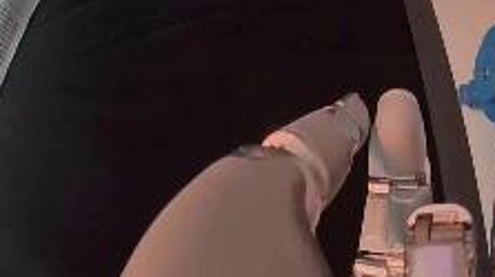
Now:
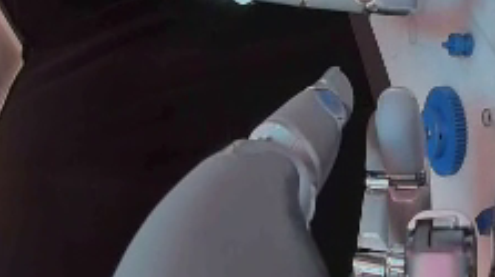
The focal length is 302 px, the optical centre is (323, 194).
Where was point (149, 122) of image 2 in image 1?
[175, 50]
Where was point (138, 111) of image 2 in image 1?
[163, 39]
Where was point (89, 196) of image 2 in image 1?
[111, 123]
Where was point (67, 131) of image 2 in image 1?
[89, 59]
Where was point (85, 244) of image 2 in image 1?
[104, 172]
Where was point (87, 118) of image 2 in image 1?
[110, 45]
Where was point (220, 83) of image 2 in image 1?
[250, 13]
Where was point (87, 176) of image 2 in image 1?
[109, 103]
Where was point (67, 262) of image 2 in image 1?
[86, 190]
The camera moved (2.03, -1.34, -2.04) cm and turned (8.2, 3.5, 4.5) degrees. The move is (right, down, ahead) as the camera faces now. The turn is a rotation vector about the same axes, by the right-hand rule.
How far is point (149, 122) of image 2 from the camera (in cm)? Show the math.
Same point in image 1: (175, 50)
Lens distortion: too large to triangulate
Estimated depth ≈ 77.7 cm
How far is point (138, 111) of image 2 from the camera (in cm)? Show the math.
Same point in image 1: (163, 39)
Lens distortion: too large to triangulate
Estimated depth ≈ 79.9 cm
